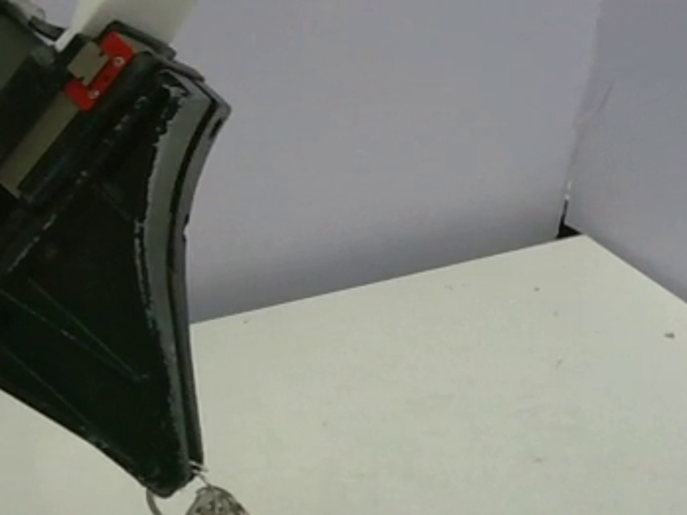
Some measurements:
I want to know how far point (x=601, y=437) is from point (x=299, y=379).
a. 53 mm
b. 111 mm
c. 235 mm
c.
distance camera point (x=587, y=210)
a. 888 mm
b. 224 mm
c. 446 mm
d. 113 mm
a.
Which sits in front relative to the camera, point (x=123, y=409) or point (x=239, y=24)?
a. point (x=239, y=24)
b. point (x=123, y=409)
b.
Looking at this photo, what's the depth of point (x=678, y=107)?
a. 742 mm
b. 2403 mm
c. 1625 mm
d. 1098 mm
a.
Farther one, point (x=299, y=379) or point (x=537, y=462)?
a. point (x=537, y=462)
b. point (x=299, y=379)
b.
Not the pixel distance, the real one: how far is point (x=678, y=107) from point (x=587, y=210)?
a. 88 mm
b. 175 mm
b.
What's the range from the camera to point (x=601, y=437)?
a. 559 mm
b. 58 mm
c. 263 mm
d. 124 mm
a.
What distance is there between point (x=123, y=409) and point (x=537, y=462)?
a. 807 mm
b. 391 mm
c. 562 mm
b.
